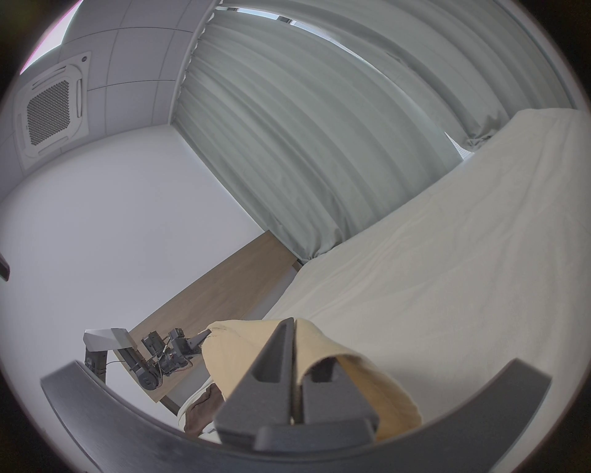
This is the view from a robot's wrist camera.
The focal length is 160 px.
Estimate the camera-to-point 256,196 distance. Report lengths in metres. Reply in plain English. Its depth is about 1.400m.
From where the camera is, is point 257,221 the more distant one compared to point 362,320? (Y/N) Y
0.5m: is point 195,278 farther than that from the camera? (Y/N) Y
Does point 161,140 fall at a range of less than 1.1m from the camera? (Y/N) N
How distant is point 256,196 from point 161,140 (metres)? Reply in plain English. The distance is about 1.456m.
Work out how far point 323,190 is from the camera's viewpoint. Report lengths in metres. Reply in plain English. It's roughly 1.118m from the lens.
